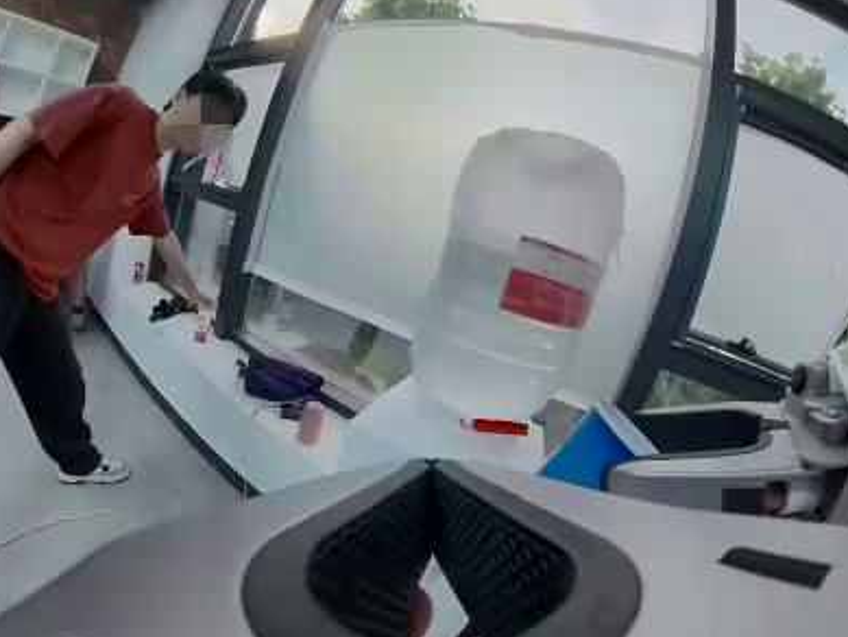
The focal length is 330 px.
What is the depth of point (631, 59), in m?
0.884
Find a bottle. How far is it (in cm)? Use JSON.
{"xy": [537, 201], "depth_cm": 40.3}
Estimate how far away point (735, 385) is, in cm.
75.0
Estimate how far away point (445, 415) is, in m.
0.500
